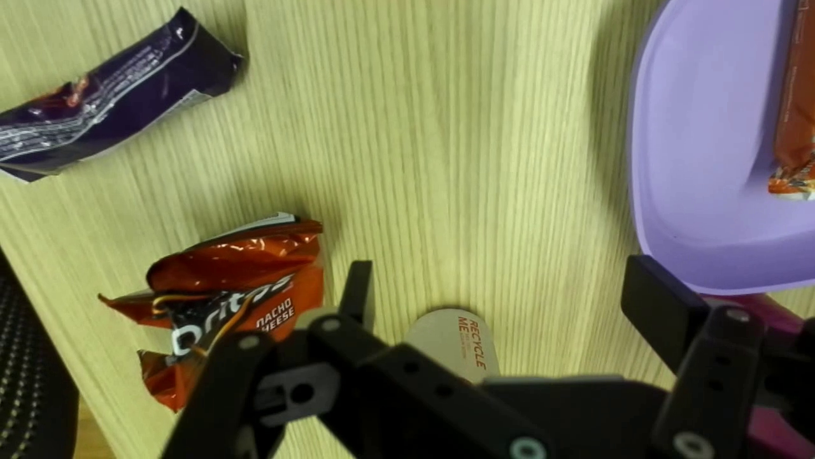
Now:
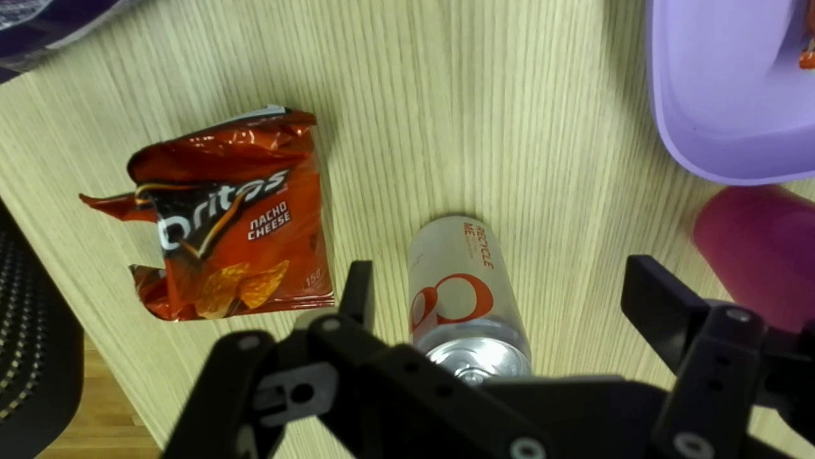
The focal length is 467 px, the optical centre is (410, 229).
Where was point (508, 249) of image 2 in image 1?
[501, 339]
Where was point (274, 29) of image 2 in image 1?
[288, 142]
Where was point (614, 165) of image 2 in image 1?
[601, 266]
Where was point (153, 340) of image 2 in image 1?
[152, 416]
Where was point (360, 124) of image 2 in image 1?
[363, 224]
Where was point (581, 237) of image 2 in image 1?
[570, 329]
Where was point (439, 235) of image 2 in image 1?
[434, 329]
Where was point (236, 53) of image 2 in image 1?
[251, 161]
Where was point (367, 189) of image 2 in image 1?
hidden
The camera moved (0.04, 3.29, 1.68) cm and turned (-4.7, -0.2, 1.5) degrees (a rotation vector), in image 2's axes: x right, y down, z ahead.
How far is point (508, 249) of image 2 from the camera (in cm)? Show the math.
Match in image 1: (501, 339)
Lens distortion: small
Corrected for the turn = (501, 339) rotated by (4.7, 0.2, -1.5) degrees = (504, 297)
Disparity in y = 297 − 249 = 48 px
Pixels from centre = 297 − 229 = 68 px
Depth = (focal length × move down − pixels from centre × move ahead) / disparity = (467 × 3.29 − 68 × 1.68) / 48 = (1536.43 − 114.24) / 48 = 1422.19 / 48 = 29.6 cm
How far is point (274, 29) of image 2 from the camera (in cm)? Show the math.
Match in image 1: (288, 142)
Lens distortion: small
Corrected for the turn = (288, 142) rotated by (4.7, 0.2, -1.5) degrees = (285, 105)
Disparity in y = 105 − 29 = 76 px
Pixels from centre = 105 − 229 = -124 px
Depth = (focal length × move down − pixels from centre × move ahead) / disparity = (467 × 3.29 − (-124) × 1.68) / 76 = (1536.43 − (-208.32)) / 76 = 1744.75 / 76 = 23.0 cm
